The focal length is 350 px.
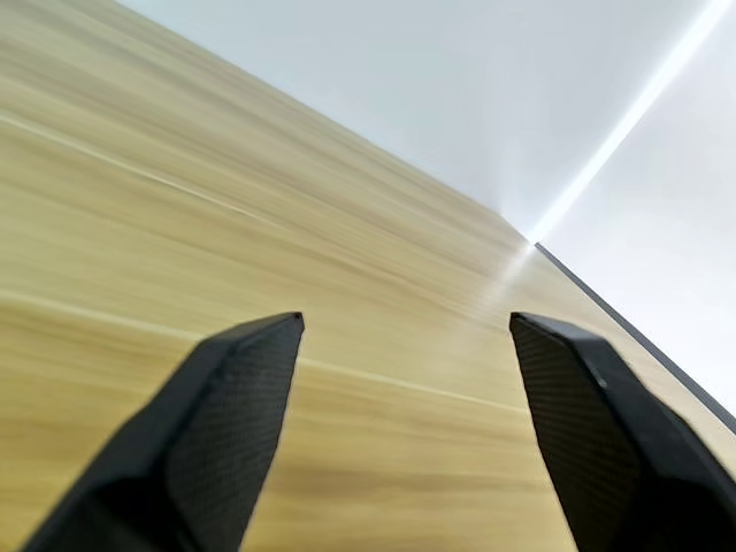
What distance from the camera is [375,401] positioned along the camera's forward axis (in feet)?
0.551

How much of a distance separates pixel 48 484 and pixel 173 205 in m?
0.158

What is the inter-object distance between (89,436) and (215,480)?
79mm

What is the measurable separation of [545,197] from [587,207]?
8.8cm

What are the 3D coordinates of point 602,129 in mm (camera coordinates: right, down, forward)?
(462, -338, 713)

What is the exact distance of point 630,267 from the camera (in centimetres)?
67.7

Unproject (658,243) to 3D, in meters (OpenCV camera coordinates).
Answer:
(0.525, -0.096, 0.648)

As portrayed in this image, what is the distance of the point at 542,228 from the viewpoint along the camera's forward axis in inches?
31.92

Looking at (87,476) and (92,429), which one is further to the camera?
(92,429)

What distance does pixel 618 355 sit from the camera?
6.6 centimetres

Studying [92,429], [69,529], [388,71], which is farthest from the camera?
[388,71]

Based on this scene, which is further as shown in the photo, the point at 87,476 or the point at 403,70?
the point at 403,70

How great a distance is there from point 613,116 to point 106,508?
0.921m

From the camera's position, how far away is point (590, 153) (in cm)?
73.6

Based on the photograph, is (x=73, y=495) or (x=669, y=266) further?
(x=669, y=266)

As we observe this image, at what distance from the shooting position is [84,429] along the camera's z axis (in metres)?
0.109

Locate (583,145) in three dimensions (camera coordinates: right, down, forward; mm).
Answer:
(430, -309, 723)

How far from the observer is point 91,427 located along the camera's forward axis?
4.34 inches

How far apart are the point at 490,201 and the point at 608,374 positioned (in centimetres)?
75.2

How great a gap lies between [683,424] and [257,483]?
0.271ft

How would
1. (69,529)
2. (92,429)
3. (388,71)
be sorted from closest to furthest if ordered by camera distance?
(69,529) → (92,429) → (388,71)

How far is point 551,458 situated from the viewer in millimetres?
78

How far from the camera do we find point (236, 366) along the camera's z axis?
65 mm
